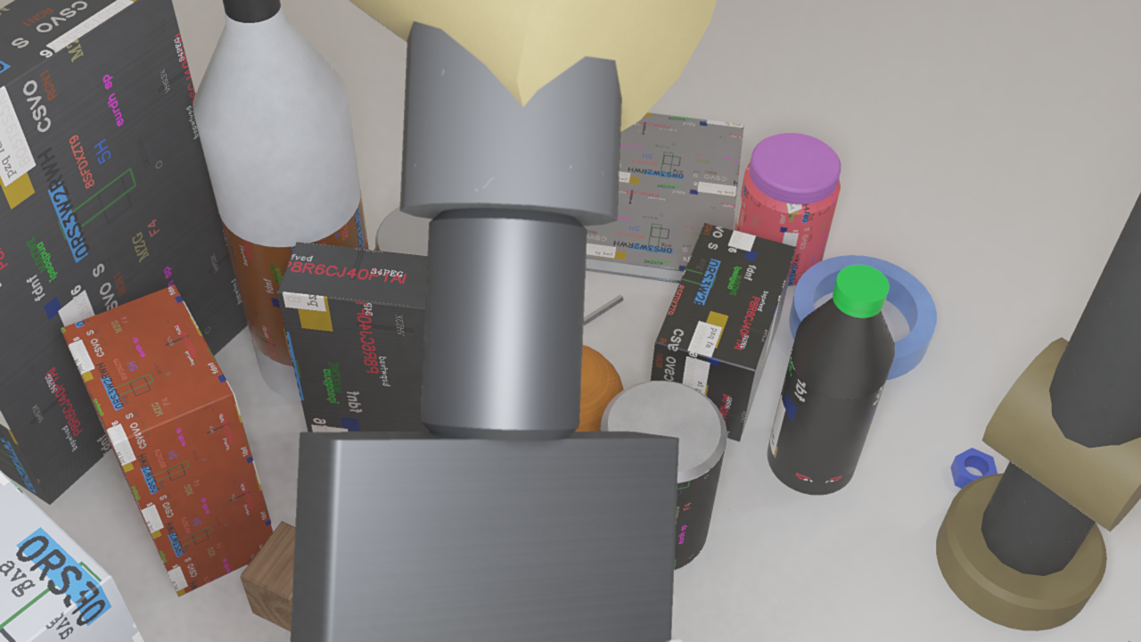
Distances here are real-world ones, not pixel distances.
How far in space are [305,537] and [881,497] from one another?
0.594 m

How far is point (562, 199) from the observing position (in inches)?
11.99

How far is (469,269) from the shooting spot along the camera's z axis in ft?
1.015

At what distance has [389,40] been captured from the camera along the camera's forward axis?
1145 millimetres

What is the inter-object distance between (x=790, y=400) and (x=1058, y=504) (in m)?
0.168

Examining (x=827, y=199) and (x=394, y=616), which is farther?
(x=827, y=199)

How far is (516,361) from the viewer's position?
12.11 inches

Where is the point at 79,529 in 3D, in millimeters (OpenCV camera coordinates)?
(-314, 133, 796)

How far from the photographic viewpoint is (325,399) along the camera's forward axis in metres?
0.759

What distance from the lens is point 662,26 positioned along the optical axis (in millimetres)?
324

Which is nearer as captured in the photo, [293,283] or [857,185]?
[293,283]

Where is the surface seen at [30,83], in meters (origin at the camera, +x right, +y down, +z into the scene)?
(-0.281, -0.123, 0.647)

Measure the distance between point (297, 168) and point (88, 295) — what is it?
0.160 metres

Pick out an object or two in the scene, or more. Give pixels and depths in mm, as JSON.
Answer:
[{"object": "jar", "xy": [791, 196], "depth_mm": 879}, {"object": "nut", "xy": [972, 461], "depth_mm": 841}]

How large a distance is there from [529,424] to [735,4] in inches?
37.94

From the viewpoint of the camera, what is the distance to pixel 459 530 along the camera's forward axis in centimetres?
30.8

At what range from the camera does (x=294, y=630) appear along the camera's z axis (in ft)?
1.003

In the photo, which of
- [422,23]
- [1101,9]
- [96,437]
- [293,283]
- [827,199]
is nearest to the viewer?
[422,23]
